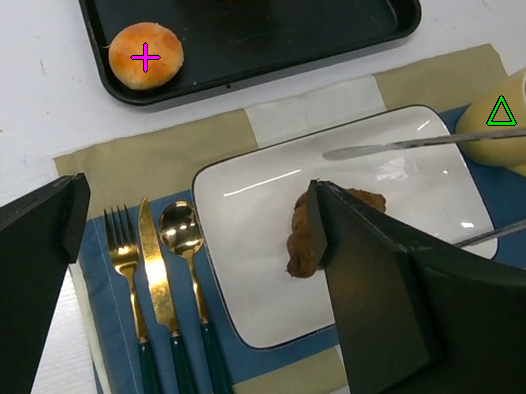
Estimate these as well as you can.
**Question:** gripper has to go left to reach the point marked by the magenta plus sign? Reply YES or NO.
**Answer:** YES.

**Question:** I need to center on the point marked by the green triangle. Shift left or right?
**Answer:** Measured against the claw, the point marked by the green triangle lies right.

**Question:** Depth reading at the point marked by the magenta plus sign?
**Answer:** The photo places the point marked by the magenta plus sign at a depth of 38.4 centimeters.

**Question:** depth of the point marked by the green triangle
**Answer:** The range from the camera to the point marked by the green triangle is 35.9 centimeters.

